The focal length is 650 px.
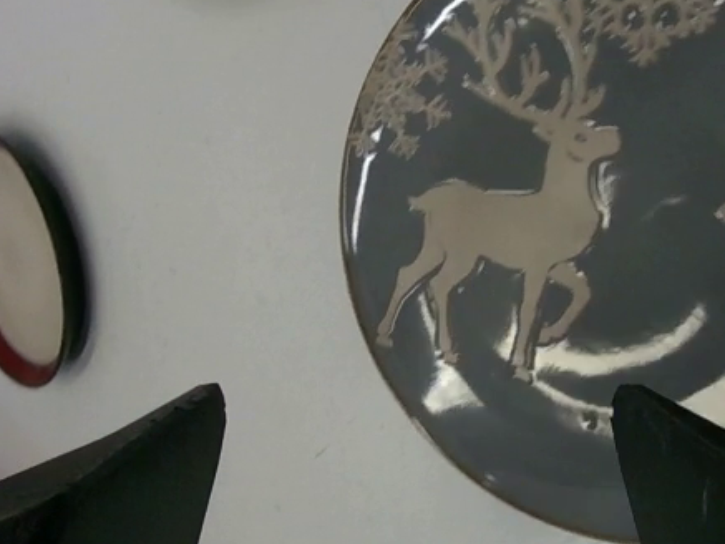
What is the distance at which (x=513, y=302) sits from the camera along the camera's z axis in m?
0.250

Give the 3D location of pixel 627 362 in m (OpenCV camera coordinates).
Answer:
(0.093, 0.032, 0.220)

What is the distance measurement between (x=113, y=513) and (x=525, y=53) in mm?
197

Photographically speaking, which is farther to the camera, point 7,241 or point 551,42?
point 7,241

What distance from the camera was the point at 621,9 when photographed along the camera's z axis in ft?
0.666

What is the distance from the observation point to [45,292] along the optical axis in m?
0.529

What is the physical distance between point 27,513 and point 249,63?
282 millimetres

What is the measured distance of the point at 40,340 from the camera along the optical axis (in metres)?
0.552

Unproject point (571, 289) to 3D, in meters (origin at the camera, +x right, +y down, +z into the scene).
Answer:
(0.076, 0.006, 0.232)

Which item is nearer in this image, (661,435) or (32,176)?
(661,435)

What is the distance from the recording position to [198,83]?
14.23 inches

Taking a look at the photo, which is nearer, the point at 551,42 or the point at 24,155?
the point at 551,42

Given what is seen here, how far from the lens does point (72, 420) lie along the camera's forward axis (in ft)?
1.796

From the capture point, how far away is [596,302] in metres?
0.225

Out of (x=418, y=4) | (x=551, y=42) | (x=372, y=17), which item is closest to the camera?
(x=551, y=42)

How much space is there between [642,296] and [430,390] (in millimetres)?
101

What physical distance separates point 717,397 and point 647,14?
0.124 meters

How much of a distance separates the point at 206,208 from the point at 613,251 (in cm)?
23.4

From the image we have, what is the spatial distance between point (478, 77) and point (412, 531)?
0.691ft

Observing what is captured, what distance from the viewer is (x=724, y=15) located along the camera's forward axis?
0.600 feet

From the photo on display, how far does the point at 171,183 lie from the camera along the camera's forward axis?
1.290 feet

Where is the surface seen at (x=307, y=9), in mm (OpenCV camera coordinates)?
(-24, -117, 300)

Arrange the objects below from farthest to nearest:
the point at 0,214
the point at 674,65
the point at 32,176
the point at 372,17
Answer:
the point at 0,214
the point at 32,176
the point at 372,17
the point at 674,65
